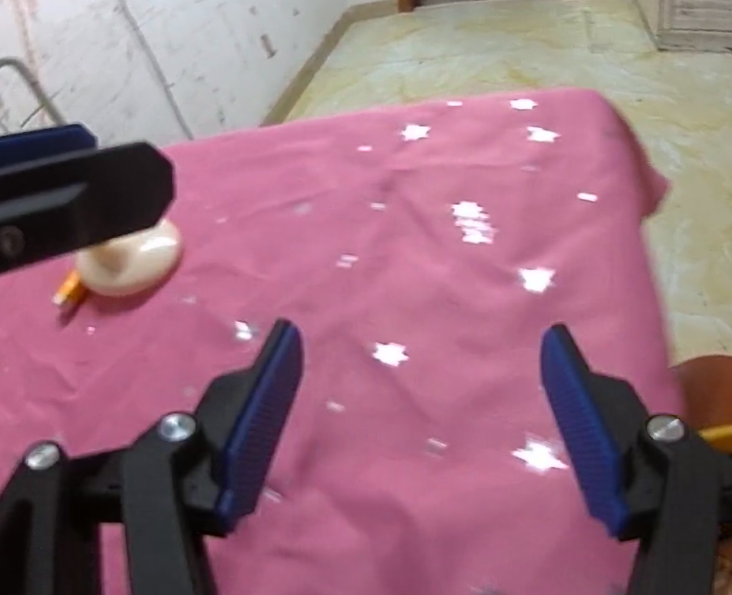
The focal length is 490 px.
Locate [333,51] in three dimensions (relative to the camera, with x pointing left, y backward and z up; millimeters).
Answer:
(174, -2083, 1143)

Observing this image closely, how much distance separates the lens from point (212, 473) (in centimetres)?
7.9

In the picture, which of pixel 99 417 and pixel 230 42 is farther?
pixel 230 42

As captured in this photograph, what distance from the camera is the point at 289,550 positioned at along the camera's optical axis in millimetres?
155

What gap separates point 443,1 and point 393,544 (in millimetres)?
2507

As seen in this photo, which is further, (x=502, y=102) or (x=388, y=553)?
(x=502, y=102)

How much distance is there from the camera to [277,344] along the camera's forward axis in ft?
0.367

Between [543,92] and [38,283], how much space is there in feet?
1.235

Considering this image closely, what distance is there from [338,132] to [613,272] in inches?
7.40

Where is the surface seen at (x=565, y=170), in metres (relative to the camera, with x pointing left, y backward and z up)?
(-0.096, -0.215, 0.060)

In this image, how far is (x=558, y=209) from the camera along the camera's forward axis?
0.205m

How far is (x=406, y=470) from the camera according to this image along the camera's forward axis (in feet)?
0.531

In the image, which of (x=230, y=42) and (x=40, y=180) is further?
(x=230, y=42)

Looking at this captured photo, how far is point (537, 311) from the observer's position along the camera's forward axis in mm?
181

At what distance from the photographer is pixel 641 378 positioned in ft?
0.494

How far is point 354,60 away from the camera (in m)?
1.964

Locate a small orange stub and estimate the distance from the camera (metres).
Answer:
(67,291), 0.269 metres

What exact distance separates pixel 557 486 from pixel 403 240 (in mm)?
129
